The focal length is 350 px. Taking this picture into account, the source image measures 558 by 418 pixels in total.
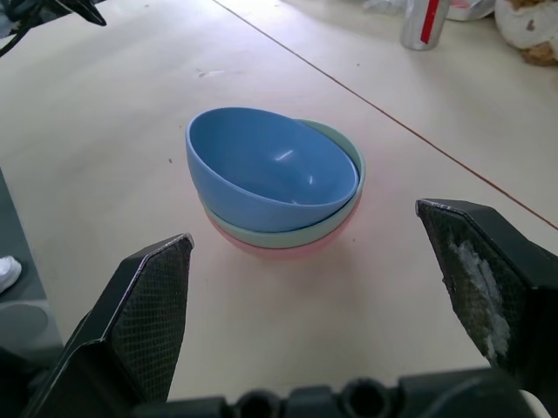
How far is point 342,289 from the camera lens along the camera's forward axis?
0.872 ft

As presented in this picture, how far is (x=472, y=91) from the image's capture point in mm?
421

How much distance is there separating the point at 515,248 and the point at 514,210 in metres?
0.305

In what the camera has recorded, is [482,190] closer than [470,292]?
No

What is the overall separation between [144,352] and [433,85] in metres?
0.466

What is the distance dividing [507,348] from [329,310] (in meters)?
0.199

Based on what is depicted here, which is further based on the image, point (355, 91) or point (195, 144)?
point (355, 91)

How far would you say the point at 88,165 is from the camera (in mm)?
370

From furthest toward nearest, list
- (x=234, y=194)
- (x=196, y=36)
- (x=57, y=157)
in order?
(x=196, y=36), (x=57, y=157), (x=234, y=194)

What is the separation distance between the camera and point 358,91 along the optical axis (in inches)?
16.78

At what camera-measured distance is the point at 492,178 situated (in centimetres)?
33.6

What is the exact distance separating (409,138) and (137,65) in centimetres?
37.3

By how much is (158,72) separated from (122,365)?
471 mm

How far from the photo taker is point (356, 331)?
0.817 ft

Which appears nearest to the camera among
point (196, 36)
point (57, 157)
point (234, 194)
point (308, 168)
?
point (234, 194)

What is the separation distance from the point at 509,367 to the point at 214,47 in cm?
52.8

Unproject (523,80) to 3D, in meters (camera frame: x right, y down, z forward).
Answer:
(0.312, -0.161, 0.426)

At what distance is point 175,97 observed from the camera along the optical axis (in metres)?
0.431

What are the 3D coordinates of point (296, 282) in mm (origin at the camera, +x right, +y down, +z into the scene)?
(17, 58, 268)

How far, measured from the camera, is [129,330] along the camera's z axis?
0.214 feet

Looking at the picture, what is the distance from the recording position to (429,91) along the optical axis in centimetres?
42.5

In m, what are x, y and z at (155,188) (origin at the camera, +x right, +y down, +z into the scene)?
(-0.118, -0.020, 0.342)
